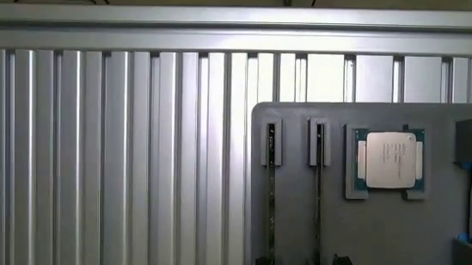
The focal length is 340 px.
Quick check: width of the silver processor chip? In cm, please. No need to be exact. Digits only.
4

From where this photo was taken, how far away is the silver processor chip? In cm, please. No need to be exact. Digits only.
25

